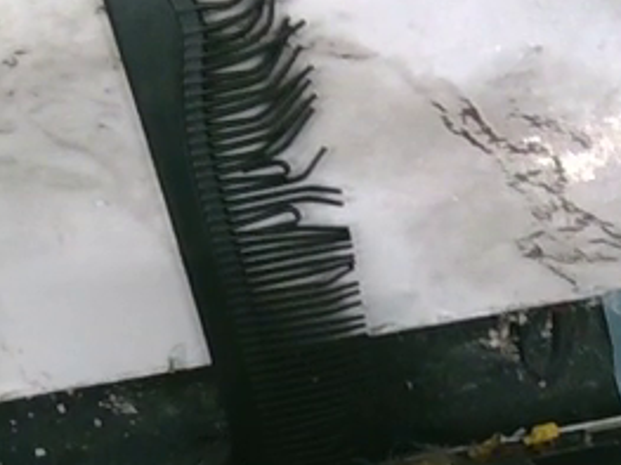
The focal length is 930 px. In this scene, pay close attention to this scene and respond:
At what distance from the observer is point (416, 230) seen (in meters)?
0.13

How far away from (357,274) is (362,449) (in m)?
0.04

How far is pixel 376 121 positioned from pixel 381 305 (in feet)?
0.09

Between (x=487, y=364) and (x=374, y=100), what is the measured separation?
0.05m

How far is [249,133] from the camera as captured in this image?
0.421ft

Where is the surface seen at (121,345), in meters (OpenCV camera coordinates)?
(-0.027, 0.017, 0.136)

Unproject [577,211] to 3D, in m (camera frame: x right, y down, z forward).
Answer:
(0.038, -0.003, 0.132)

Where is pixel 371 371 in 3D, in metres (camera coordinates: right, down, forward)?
(0.011, 0.024, 0.156)

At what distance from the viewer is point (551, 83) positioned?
0.416ft

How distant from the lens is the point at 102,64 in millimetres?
126

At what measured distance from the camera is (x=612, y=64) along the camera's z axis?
0.13 meters

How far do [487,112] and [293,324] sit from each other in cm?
4.1

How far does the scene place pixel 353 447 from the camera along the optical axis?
5.61 inches

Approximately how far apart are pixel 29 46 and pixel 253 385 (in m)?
0.06

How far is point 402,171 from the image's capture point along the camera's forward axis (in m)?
0.13

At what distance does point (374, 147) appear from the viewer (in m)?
0.13

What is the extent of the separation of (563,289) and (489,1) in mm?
42

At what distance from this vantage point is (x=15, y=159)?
0.13m
